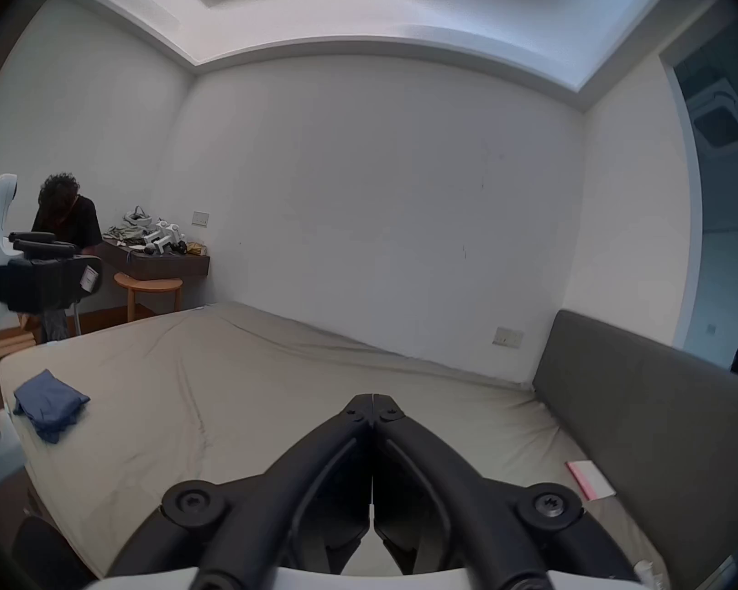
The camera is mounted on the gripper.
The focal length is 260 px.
Question: Between point 192,313 and point 249,404, what's closest to the camera? Reply in plain English.
Answer: Point 249,404 is the nearer one.

Question: I want to know how far point 440,239 is from point 595,202. Reply in plain English.
Answer: Roughly 0.97 meters in a straight line.

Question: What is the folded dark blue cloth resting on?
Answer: It is resting on the bed.

Question: Length of the straight line joining the bed near 268,391 and point 311,278? Reply in plain English.
Answer: Somewhere around 0.81 meters.

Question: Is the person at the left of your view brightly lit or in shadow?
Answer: The person is in shadow and looks quite dark.

Question: Distance of the bed near 268,391 from the lens? Reply in plain English.
Answer: I'd say 0.81 meters.

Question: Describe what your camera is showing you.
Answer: I see a bedroom with a large bed covered in a plain beige sheet, a grey headboard on the right, white walls, a person in dark clothing near a cluttered desk on the left, and my black gripper in the foreground.

